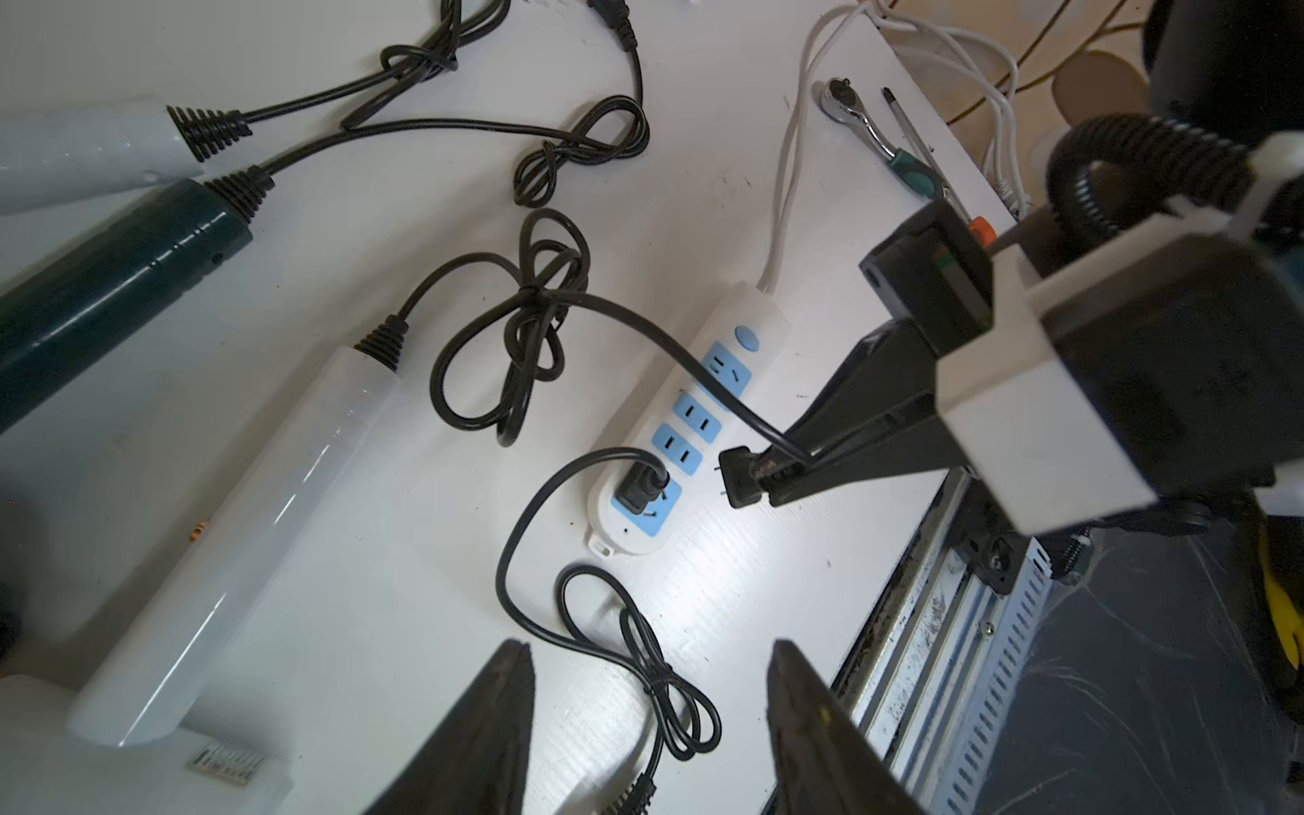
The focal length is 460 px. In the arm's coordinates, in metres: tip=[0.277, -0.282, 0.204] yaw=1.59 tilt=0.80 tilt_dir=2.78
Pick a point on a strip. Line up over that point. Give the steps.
Strip: at (691, 424)
Going straight down, the gripper lands at: (537, 581)
Error right in the picture ≈ 0.086 m
Error up in the picture ≈ 0.086 m
Picture right, in the arm's axes = (cos(yaw), sin(yaw)) = (cos(1.59), sin(1.59)) = (-0.019, 1.000)
Picture up, in the arm's axes = (-sin(yaw), cos(yaw)) = (-1.000, -0.019)
Move = error right × picture right + error up × picture up = 0.086 × (-0.019, 1.000) + 0.086 × (-1.000, -0.019) = (-0.088, 0.084) m
New position = tip + move = (0.277, -0.282) + (-0.088, 0.084) = (0.189, -0.198) m
Distance to move = √((-0.088)² + 0.084²) = 0.122 m
Lined up to begin with (within 0.02 m)? 0.122 ≥ 0.02, so no
